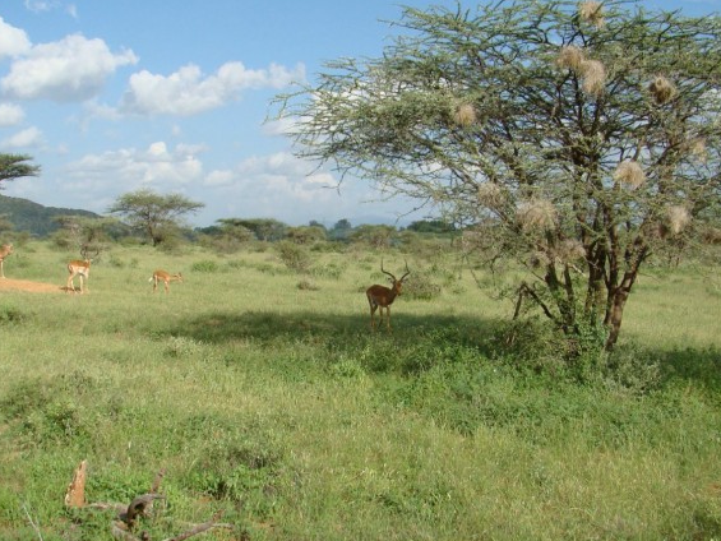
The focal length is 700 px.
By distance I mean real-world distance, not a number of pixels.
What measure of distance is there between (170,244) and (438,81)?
33.9 meters

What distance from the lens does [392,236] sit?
41416 mm

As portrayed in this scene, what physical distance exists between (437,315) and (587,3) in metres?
8.18

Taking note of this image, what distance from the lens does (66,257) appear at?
29.5 metres

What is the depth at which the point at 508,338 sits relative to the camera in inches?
365

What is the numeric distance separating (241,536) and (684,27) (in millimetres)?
7599

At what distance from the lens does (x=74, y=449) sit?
592 cm

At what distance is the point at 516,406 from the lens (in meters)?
7.04

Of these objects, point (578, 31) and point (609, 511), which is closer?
point (609, 511)

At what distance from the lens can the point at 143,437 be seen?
6249 millimetres

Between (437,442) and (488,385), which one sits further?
(488,385)

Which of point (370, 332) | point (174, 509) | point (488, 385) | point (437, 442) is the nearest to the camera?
point (174, 509)

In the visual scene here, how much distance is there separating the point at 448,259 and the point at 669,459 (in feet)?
13.9

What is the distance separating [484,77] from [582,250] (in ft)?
8.89

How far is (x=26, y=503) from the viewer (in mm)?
4656

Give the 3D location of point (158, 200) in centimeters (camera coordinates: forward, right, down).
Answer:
(4533, -1301, -449)

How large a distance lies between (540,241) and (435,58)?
117 inches

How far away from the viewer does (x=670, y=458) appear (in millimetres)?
5976

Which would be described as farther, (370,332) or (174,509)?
(370,332)

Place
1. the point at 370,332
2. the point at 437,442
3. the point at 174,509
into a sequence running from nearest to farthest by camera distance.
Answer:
the point at 174,509, the point at 437,442, the point at 370,332

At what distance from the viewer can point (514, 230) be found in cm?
823

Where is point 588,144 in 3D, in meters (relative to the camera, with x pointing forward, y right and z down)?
(8.81, 2.87, -1.58)

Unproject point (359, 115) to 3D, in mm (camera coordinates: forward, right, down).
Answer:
(9297, -15, -2057)
